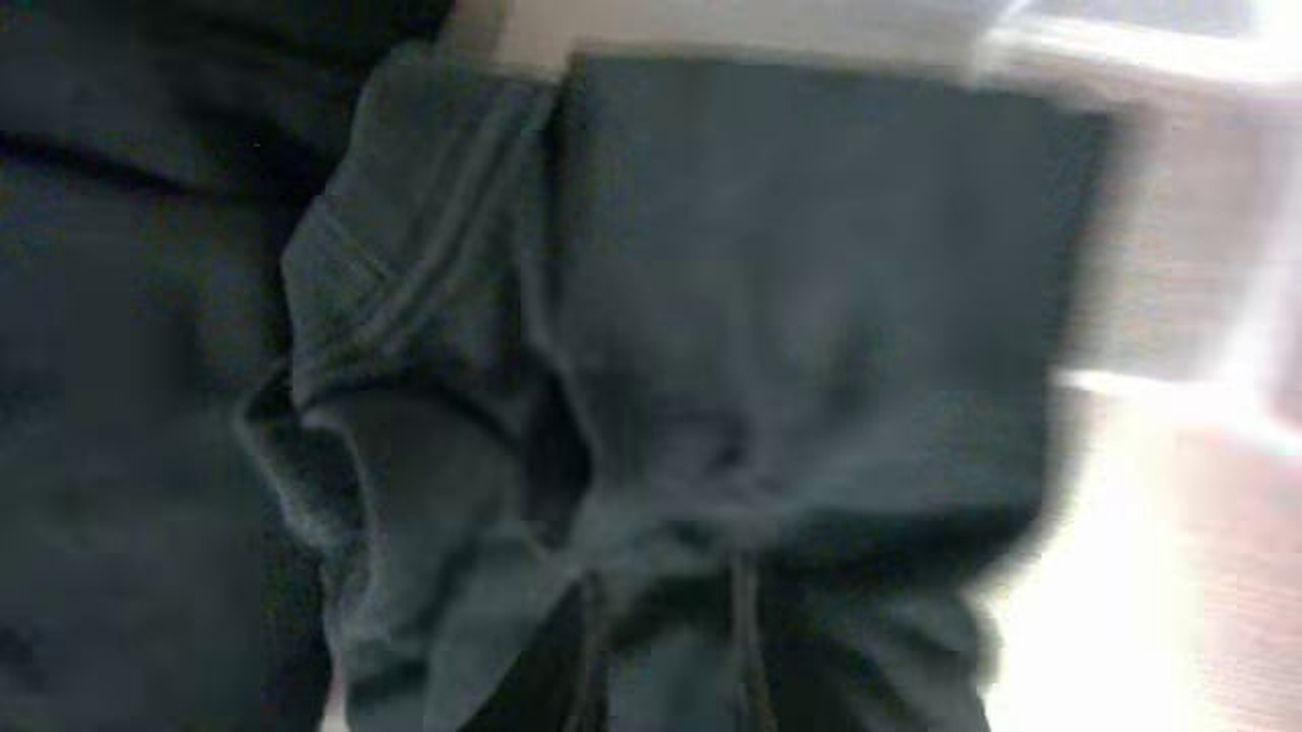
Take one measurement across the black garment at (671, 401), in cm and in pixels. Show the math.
Physical size ≈ 17.2 cm
Edges: (264, 384), (1045, 417)
Size in the image = sqrt((1045 - 264)^2 + (417 - 384)^2) = 782 px
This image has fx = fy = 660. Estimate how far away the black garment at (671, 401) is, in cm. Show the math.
Distance = focal length * physical size / size in the image = 660 * 17.2 / 782 = 14.5 cm
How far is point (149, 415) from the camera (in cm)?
16.1
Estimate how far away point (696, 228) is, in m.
0.133
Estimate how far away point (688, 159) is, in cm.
13.3
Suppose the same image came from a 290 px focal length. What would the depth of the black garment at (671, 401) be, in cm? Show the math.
Distance = focal length * physical size / size in the image = 290 * 17.2 / 782 = 6.4 cm
